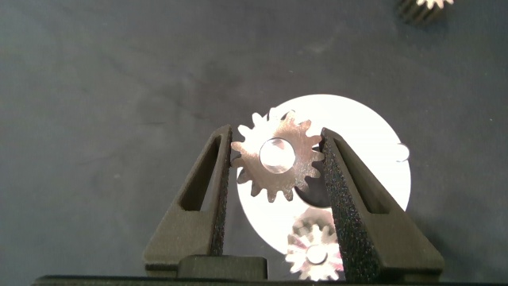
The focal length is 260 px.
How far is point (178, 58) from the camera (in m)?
0.236
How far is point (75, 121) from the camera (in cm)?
23.9
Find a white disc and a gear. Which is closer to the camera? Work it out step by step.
White disc: at (334, 112), depth ≈ 21.4 cm
Gear: at (268, 164), depth ≈ 11.1 cm
Depths: 11.1 < 21.4
Closer to the camera: gear
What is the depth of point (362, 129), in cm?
21.1
